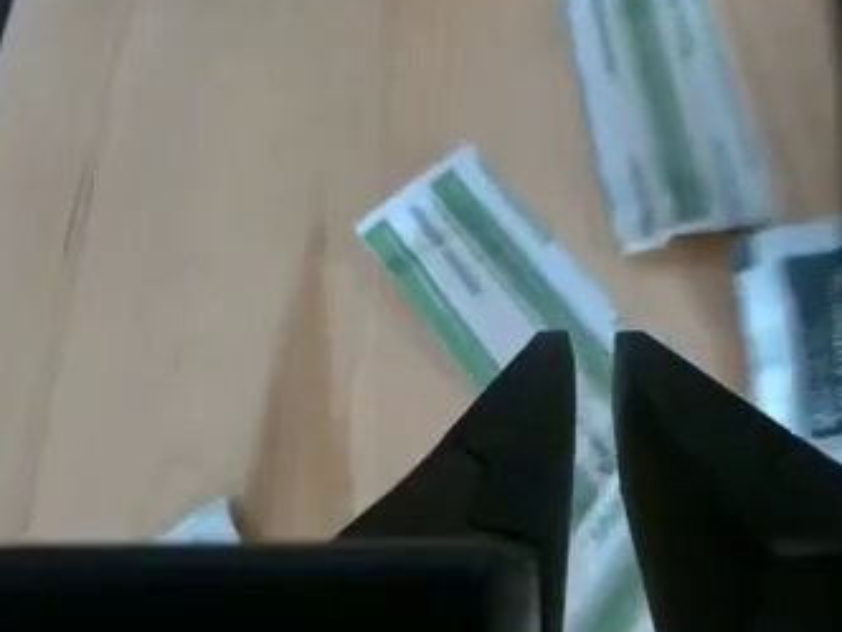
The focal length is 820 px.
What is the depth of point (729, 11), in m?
0.208
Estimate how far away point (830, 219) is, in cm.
17.5
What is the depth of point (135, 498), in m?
0.189
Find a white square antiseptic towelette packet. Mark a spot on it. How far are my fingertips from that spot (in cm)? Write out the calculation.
Where the fingertips would meet: pixel (603, 361), depth: about 10.9 cm
White square antiseptic towelette packet: pixel (686, 168), depth: about 19.0 cm
Ahead = object depth - fingertip depth = 19.0 - 10.9 = 8.1 cm
Right of the fingertips: about 2.7 cm
Down from the fingertips: about -3.1 cm
Distance = sqrt(ahead^2 + right^2 + down^2) = sqrt(8.1^2 + 2.7^2 + (-3.1)^2) = 9.1 cm
